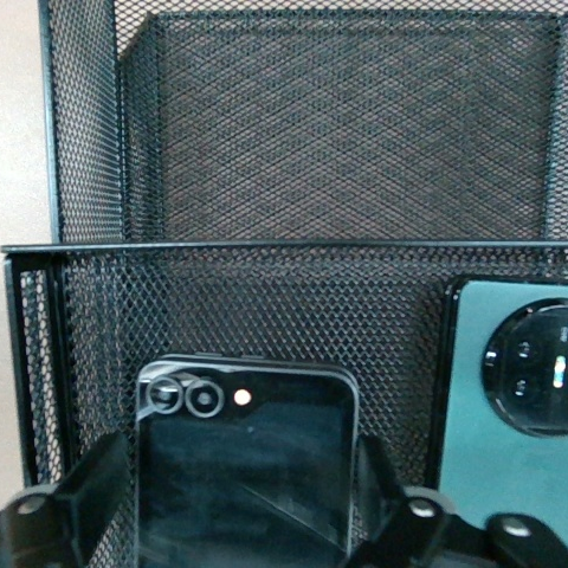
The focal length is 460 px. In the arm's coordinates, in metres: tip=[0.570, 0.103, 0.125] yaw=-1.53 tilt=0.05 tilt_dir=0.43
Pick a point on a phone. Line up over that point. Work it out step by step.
Phone: at (245, 460)
Going straight down, the gripper lands at: (243, 452)
Gap right in the picture ~ 0.002 m
Gap up in the picture ~ 0.001 m
Picture right, in the arm's axes = (cos(yaw), sin(yaw)) = (cos(-1.53), sin(-1.53)) = (0.041, -0.999)
Picture up, in the arm's axes = (-sin(yaw), cos(yaw)) = (0.999, 0.041)
Move = gap right * picture right + gap up * picture up = 0.002 * (0.041, -0.999) + 0.001 * (0.999, 0.041) = (0.001, -0.002) m
Target = tip + move = (0.570, 0.103) + (0.001, -0.002) = (0.571, 0.101) m
Distance to move = sqrt(0.001**2 + (-0.002)**2) = 0.002 m
Lined up already (within 0.02 m)? 0.002 < 0.02, so yes
